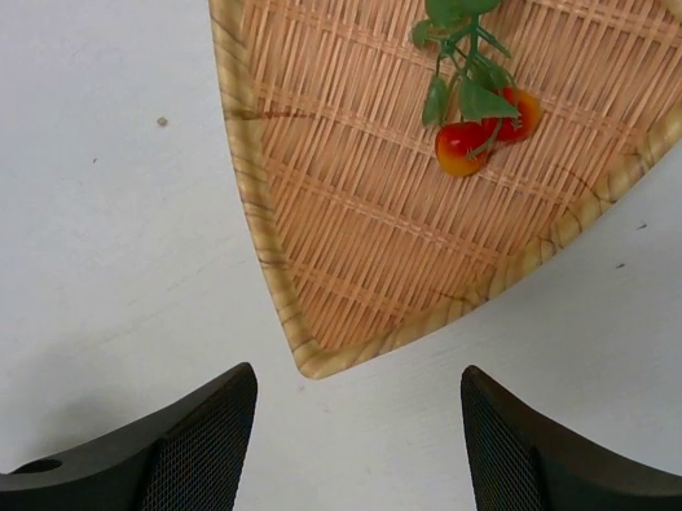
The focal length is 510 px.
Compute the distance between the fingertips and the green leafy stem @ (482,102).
It's 0.136 m.
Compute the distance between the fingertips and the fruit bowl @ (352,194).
It's 0.142 m.
